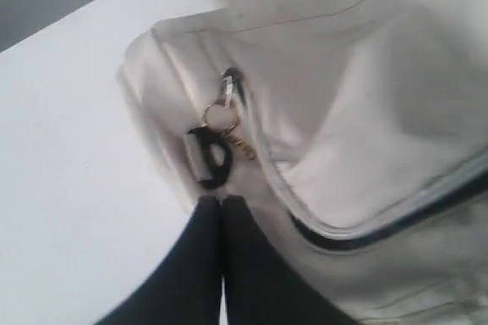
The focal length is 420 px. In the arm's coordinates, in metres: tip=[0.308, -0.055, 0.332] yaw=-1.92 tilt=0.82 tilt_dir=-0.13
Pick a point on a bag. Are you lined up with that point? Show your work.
Bag: pixel (362, 176)
Going straight down, the gripper lands at: (290, 286)
Error right in the image ~ 0.062 m
Error up in the image ~ 0.061 m
Image right, in the arm's axes = (cos(yaw), sin(yaw)) = (cos(-1.92), sin(-1.92)) = (-0.342, -0.940)
Image up, in the arm's axes = (-sin(yaw), cos(yaw)) = (0.940, -0.342)
Move = error right * image right + error up * image up = 0.062 * (-0.342, -0.940) + 0.061 * (0.940, -0.342) = (0.036, -0.079) m
New position = tip + move = (0.308, -0.055) + (0.036, -0.079) = (0.344, -0.134) m
Distance to move = sqrt(0.036**2 + (-0.079)**2) = 0.087 m
Lined up (within 0.02 m)? 0.087 >= 0.02, so no
